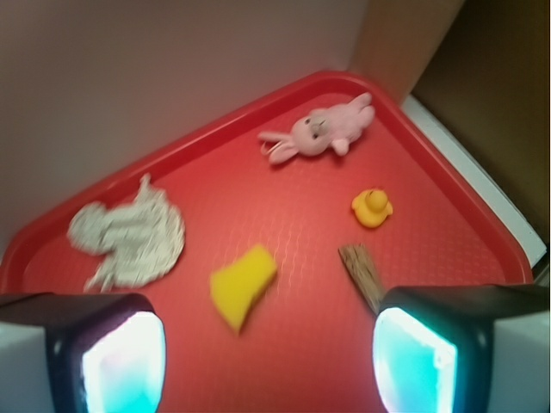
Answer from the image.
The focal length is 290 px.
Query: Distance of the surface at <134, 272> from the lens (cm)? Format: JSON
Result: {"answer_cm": 24.2}
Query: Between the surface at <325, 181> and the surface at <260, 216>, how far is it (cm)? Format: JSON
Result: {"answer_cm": 7.1}
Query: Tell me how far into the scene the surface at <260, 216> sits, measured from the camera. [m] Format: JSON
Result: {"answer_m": 0.262}
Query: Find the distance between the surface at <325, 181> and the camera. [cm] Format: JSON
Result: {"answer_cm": 27.2}
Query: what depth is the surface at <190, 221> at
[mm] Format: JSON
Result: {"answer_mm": 262}
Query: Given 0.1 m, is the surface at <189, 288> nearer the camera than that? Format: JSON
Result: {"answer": false}
